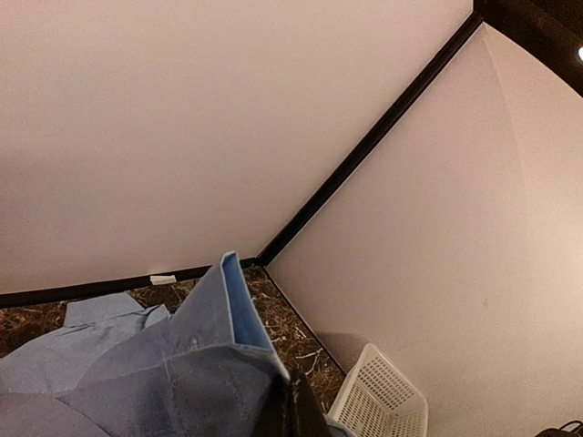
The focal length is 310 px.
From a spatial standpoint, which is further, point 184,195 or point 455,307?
point 455,307

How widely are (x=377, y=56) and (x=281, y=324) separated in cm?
65.3

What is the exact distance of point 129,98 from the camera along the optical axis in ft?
1.030

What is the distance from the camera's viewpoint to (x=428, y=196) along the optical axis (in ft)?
2.348

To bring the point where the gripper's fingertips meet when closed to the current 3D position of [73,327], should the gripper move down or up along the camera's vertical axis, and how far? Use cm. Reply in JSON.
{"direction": "down", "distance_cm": 11.0}

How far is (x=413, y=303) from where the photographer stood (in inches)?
28.90

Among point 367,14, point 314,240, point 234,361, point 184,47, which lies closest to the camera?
point 234,361

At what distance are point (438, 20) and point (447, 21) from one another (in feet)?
0.184

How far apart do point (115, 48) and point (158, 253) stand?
41.8 cm

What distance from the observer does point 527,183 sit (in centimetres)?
57.4

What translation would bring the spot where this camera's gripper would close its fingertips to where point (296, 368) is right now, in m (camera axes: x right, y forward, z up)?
(0.027, 0.576, -0.290)

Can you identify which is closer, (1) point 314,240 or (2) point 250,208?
(2) point 250,208

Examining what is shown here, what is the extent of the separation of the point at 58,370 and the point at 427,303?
2.567ft

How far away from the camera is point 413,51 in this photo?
602mm

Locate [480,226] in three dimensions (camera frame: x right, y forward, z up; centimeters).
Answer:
(46.8, 64.2, -1.5)

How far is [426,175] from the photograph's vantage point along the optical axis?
2.353ft

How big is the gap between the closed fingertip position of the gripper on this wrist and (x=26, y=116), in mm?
344

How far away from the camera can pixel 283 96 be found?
0.485 metres

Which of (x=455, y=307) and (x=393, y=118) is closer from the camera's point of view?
(x=455, y=307)

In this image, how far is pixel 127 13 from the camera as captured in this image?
0.767 feet

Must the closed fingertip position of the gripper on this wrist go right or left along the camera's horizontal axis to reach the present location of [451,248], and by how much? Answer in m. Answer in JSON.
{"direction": "right", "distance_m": 0.404}

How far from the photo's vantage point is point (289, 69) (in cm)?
44.1

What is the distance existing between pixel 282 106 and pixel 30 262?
1.582ft

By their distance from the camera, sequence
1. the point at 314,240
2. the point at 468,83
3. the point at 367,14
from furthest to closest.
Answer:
the point at 314,240 → the point at 468,83 → the point at 367,14

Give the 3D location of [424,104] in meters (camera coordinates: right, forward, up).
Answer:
(0.364, 0.712, 0.297)

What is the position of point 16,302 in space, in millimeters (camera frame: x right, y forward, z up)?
(-425, 359, -132)

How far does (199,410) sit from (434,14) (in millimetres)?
769
